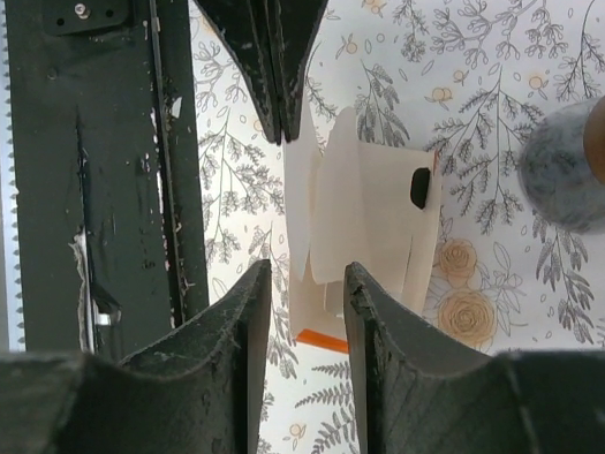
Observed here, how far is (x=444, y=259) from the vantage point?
0.314m

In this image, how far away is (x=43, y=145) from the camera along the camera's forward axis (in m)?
0.349

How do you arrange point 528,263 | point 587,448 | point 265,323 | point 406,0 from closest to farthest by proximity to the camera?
point 587,448, point 265,323, point 528,263, point 406,0

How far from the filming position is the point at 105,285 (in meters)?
0.336

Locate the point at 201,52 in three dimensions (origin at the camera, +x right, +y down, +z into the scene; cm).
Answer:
(-7.8, -13.5, 34.7)

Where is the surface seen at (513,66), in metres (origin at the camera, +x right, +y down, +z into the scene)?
(0.153, -0.117, 0.320)

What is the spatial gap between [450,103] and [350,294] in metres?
0.242

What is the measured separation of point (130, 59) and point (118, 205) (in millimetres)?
114

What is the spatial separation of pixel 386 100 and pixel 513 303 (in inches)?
6.64

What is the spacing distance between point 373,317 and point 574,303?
269mm

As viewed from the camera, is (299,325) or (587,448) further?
(299,325)

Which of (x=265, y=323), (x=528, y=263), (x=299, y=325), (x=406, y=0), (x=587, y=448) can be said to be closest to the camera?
(x=587, y=448)

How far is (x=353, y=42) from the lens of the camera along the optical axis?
0.335m

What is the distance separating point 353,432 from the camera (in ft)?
1.020

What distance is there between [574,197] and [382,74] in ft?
0.510

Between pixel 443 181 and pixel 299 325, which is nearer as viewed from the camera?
pixel 299 325

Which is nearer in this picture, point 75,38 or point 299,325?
point 299,325

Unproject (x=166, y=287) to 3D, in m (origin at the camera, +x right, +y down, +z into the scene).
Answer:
(-0.099, 0.044, 0.332)

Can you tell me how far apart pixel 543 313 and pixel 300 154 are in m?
0.227

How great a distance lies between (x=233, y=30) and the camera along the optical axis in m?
0.112

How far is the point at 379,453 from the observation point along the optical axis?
0.081 meters

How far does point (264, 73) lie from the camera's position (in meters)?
0.127

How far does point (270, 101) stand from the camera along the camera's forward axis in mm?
139
